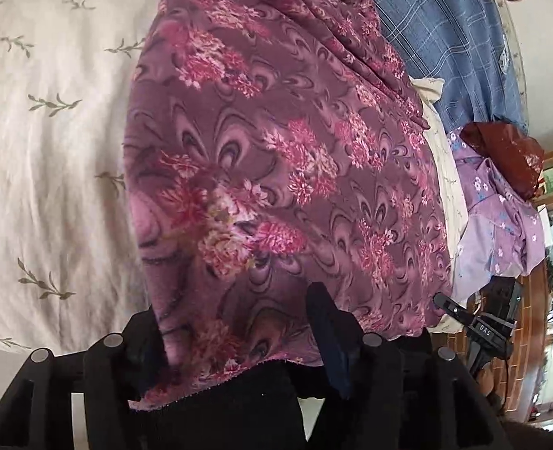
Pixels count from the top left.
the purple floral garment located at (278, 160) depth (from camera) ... 0.15 m
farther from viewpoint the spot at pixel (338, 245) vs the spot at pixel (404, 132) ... The spot at pixel (404, 132)
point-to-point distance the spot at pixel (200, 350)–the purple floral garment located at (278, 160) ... 0.11 m
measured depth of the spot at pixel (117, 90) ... 0.10 m
